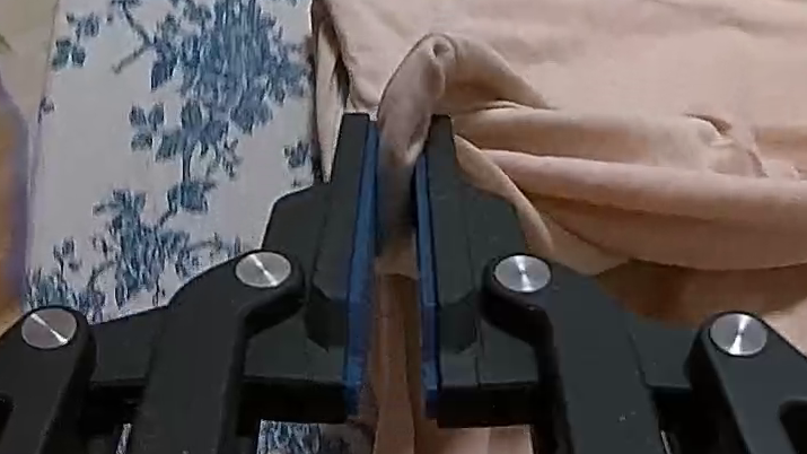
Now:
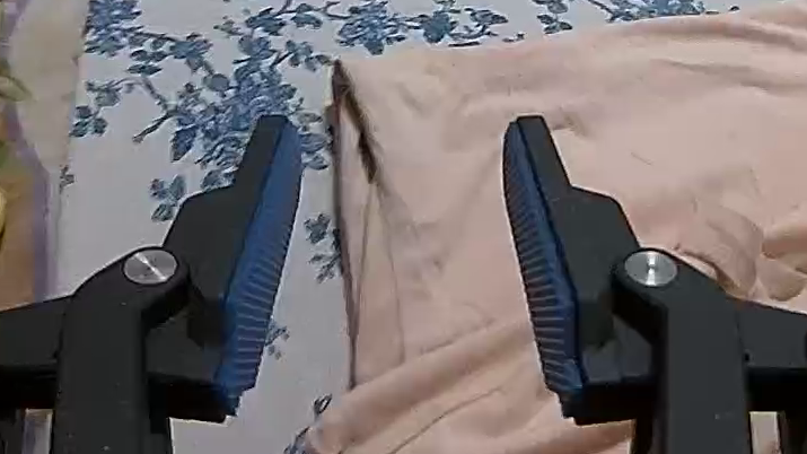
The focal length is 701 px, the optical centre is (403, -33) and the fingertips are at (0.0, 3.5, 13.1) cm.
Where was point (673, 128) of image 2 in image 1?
[651, 61]
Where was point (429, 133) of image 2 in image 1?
[408, 53]
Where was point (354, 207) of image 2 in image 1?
[329, 130]
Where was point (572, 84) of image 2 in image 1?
[552, 15]
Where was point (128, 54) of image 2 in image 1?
out of view
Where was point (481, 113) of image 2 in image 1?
[461, 36]
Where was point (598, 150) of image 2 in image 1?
[577, 79]
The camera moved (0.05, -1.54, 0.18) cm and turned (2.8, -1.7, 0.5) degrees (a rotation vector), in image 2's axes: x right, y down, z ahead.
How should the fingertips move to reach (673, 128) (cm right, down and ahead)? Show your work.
Same point in image 1: (651, 61)
Lens distortion: too large to triangulate
Estimated depth ≈ 28.0 cm
Right of the camera ≈ 11.6 cm
Down from the camera ≈ 6.9 cm
Offset = (right, down, depth) − fingertips = (11.6, 6.9, 28.0) − (0.0, 3.5, 13.1) = (11.6, 3.4, 14.9) cm
Between the fingers? no
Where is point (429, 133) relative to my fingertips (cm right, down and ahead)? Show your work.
Same point in image 1: (408, 53)
Lens distortion: too large to triangulate
Estimated depth ≈ 26.6 cm
Right of the camera ≈ 1.0 cm
Down from the camera ≈ 6.5 cm
Offset = (right, down, depth) − fingertips = (1.0, 6.5, 26.6) − (0.0, 3.5, 13.1) = (1.0, 3.0, 13.5) cm
Between the fingers? no
